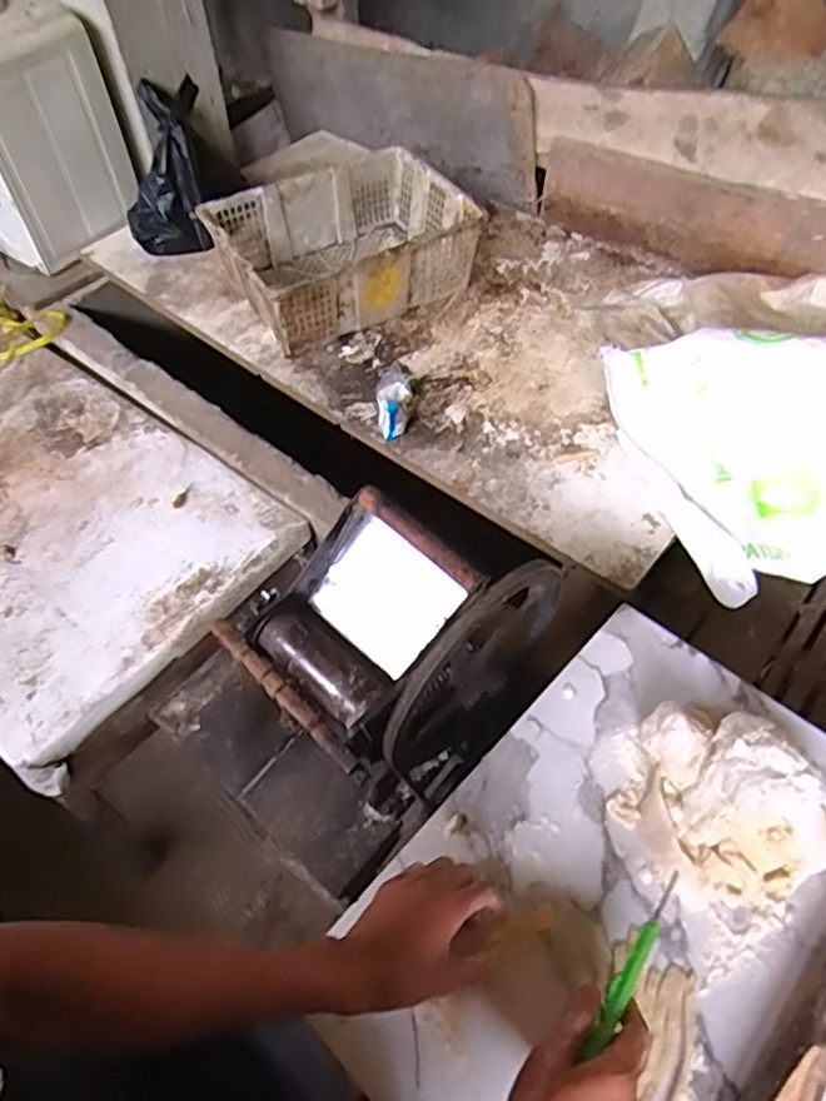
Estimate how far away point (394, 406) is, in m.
1.19
